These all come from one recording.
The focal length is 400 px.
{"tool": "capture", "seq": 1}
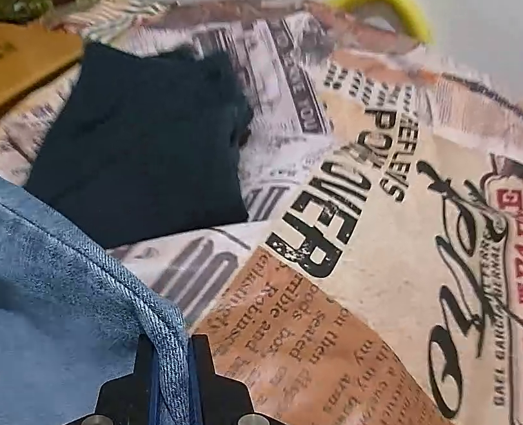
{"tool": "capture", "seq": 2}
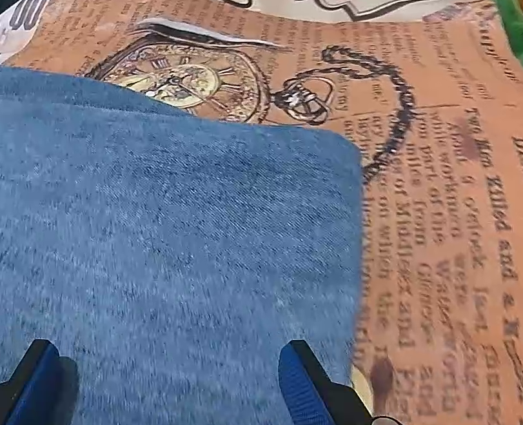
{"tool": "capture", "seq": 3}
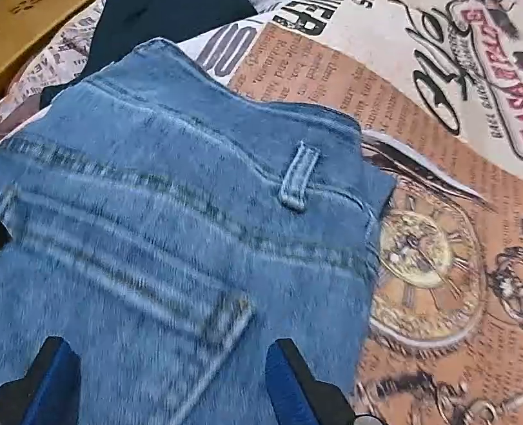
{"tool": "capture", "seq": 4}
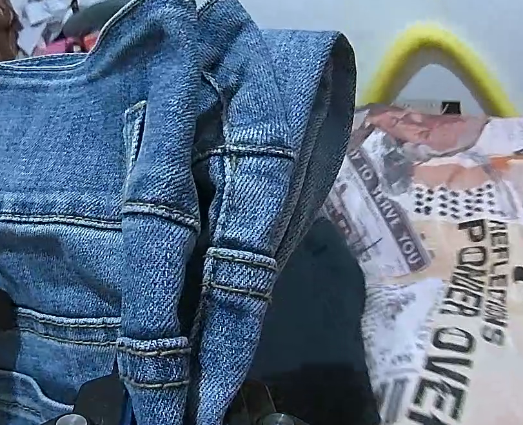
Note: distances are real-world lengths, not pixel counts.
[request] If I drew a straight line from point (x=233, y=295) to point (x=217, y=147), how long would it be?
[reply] approx. 3.6 centimetres
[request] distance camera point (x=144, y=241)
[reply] approx. 8.5 centimetres
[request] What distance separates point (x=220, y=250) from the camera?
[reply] approx. 8.6 centimetres
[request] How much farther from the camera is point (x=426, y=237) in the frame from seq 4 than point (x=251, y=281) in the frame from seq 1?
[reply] 27.4 centimetres
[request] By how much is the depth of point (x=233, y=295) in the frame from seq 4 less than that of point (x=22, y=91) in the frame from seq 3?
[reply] 32.3 centimetres
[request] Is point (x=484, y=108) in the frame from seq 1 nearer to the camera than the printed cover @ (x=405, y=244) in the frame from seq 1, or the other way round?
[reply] the printed cover @ (x=405, y=244) in the frame from seq 1
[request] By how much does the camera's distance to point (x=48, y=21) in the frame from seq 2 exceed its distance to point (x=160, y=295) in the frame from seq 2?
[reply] approx. 16.6 centimetres
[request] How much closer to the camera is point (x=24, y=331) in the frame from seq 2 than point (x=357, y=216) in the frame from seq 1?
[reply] 15.0 centimetres
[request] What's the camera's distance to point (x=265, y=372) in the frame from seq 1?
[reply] approx. 19.4 centimetres
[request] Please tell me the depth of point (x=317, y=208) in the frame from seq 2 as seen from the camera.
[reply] approx. 16.0 centimetres
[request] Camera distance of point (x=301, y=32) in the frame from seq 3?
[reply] approx. 30.9 centimetres
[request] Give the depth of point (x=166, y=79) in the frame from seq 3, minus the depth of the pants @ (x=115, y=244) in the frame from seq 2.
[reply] 7.8 centimetres
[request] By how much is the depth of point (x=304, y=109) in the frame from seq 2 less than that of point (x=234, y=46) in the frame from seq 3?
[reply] 5.1 centimetres
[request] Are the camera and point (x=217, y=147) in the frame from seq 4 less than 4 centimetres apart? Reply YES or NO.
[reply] NO
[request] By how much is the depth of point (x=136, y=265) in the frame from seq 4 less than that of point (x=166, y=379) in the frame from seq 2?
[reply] 2.9 centimetres
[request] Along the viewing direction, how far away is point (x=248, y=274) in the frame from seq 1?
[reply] approx. 21.4 centimetres
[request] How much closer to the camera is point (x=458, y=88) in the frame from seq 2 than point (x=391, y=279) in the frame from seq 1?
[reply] 3.4 centimetres
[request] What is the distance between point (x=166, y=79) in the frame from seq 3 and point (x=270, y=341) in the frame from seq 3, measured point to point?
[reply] approx. 16.3 centimetres
